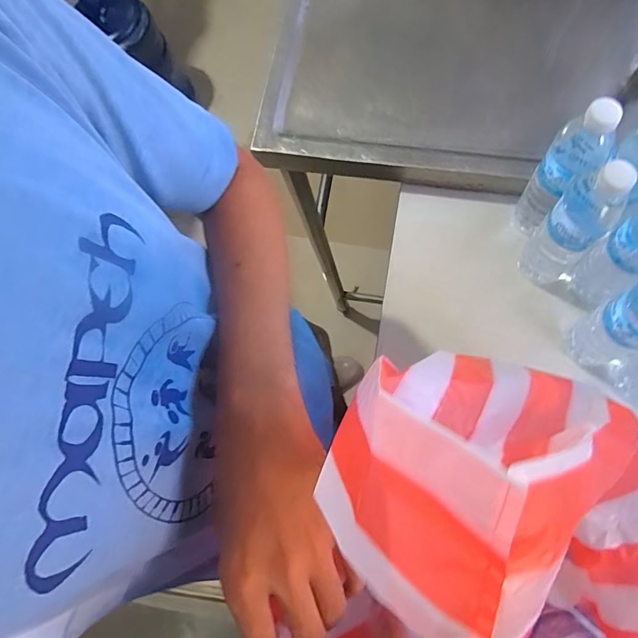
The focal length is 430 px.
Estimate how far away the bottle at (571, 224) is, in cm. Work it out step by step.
Opposite edges: (628, 162), (530, 281)
True span ≈ 17.6 cm
Span in pixels = √((628 - 530)² + (281 - 162)²) = 154 px
Depth = focal length × true span / span in pixels = 430 × 17.6 / 154 = 49.1 cm
